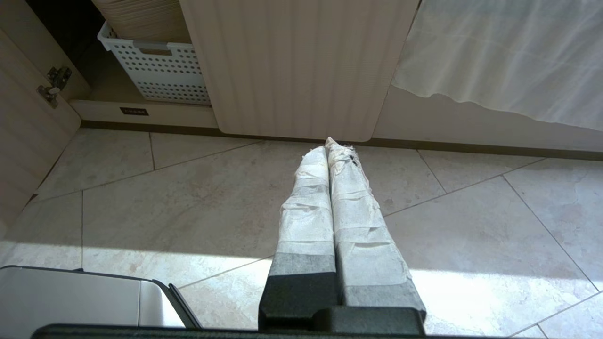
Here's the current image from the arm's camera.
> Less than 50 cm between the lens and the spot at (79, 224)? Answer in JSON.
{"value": false}
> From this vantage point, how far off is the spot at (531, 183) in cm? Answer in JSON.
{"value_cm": 80.4}
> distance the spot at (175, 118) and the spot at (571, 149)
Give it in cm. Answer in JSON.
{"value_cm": 108.1}
